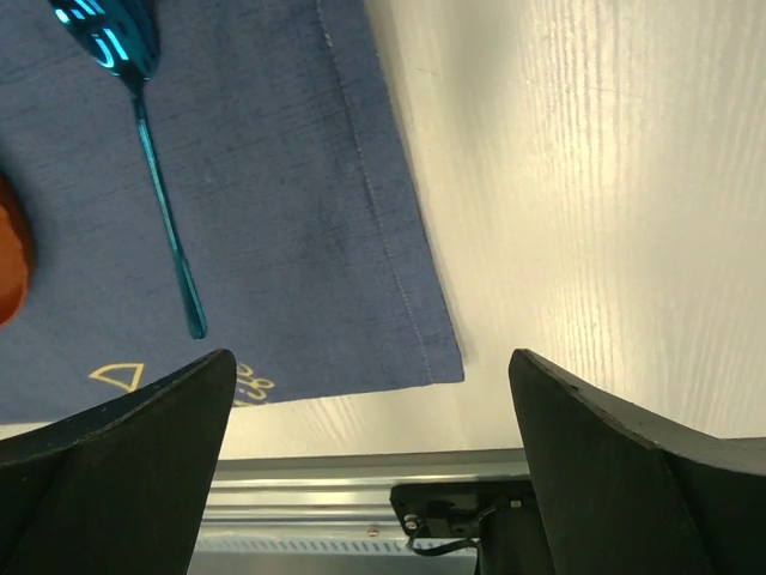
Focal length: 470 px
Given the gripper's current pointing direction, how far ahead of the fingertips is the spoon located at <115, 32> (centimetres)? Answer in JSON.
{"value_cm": 11.0}

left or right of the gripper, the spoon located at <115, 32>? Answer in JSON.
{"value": "left"}

